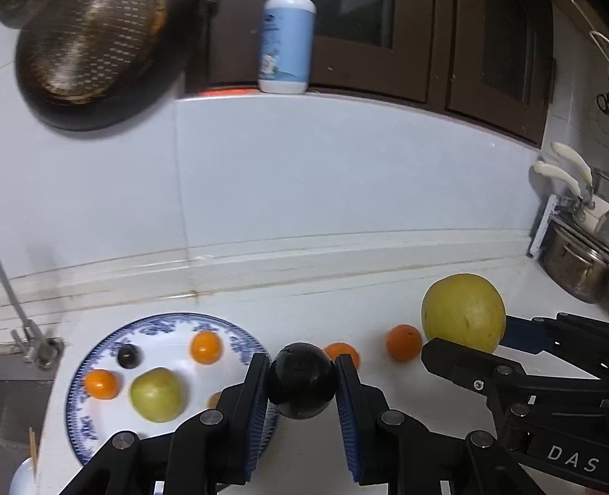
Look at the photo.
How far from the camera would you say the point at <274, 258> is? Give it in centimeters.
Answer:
39.5 centimeters
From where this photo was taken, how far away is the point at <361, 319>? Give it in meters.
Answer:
0.360 meters
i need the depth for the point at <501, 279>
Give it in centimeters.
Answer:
47.4 centimeters
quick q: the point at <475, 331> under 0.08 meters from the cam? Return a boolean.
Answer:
false
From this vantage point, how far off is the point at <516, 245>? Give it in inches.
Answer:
21.7 inches
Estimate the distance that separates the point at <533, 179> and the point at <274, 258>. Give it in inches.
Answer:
22.3 inches
